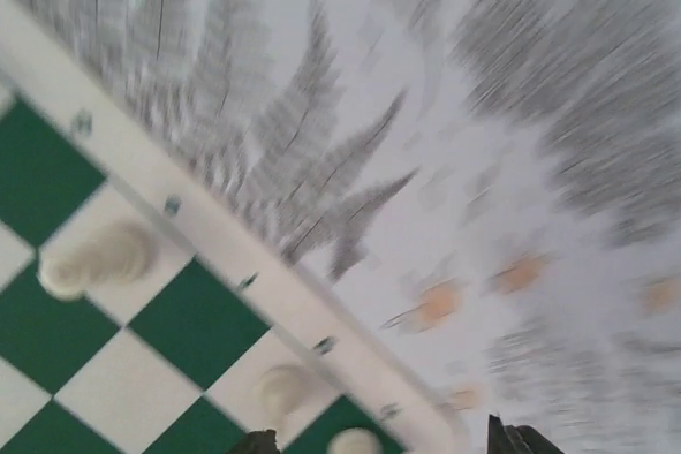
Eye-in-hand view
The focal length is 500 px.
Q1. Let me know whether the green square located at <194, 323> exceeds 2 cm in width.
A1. yes

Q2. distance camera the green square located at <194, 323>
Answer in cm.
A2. 17.8

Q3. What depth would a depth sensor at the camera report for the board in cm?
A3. 17.8

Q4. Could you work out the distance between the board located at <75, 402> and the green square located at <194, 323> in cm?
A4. 5.2

